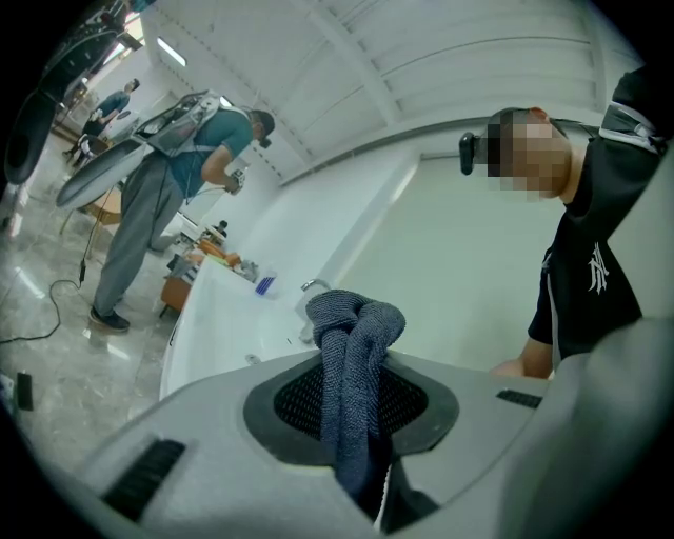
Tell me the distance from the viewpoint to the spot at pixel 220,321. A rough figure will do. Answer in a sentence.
From the viewpoint of this photo, the spot at pixel 220,321 is 54 centimeters away.
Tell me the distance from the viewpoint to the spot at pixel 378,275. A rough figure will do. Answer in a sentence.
From the viewpoint of this photo, the spot at pixel 378,275 is 89 centimeters away.
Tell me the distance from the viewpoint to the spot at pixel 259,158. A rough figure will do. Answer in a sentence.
From the viewpoint of this photo, the spot at pixel 259,158 is 356 centimeters away.
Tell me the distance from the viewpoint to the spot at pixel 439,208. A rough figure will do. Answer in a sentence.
From the viewpoint of this photo, the spot at pixel 439,208 is 89 centimeters away.
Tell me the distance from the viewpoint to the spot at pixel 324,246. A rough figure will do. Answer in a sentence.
From the viewpoint of this photo, the spot at pixel 324,246 is 104 centimeters away.
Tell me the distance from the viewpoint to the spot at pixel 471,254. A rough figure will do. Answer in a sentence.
From the viewpoint of this photo, the spot at pixel 471,254 is 64 centimeters away.
